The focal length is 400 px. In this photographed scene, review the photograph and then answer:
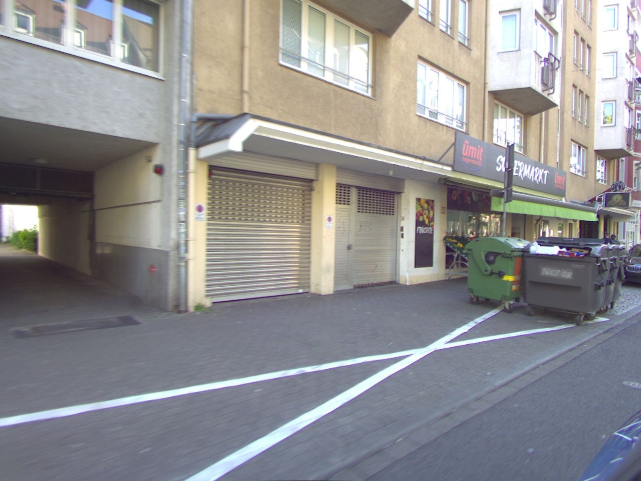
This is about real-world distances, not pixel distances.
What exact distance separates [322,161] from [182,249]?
13.1 ft

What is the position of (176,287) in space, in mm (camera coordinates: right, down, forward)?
(-2518, 794, 6873)

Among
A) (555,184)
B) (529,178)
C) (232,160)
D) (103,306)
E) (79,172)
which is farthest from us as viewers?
(555,184)

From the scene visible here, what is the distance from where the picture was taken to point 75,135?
6750mm

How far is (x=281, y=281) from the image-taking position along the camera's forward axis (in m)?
8.95

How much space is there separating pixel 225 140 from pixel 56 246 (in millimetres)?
13426

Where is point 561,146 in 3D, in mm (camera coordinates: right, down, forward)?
(12081, -4538, 20283)

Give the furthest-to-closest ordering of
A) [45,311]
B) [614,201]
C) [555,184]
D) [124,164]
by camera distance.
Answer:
[614,201] > [555,184] > [124,164] > [45,311]

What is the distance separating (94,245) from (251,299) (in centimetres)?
568

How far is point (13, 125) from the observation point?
6.13m

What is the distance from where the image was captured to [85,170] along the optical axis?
35.2 ft

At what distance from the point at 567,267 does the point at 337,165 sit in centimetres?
512

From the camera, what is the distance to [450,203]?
43.4 ft

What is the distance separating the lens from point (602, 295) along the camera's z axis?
741cm

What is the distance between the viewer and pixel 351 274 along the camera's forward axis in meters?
10.4

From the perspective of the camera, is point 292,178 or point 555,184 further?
point 555,184

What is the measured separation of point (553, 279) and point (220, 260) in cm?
643

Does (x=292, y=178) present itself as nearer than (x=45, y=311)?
No

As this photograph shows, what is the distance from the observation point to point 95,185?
1080 centimetres

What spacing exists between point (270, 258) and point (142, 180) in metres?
3.04

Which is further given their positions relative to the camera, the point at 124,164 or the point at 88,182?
the point at 88,182

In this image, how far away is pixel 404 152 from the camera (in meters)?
9.22

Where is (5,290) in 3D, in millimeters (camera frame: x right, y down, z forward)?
(-6712, 1030, 8282)
